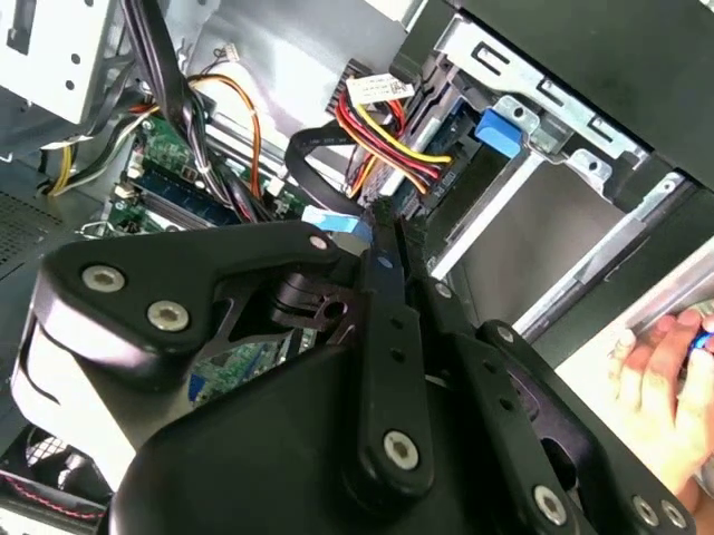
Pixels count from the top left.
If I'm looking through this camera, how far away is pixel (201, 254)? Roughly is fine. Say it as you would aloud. nine centimetres
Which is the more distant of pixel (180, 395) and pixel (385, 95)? pixel (385, 95)
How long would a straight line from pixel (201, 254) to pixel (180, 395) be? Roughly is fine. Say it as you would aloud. three centimetres
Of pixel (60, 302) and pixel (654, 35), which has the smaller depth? pixel (60, 302)
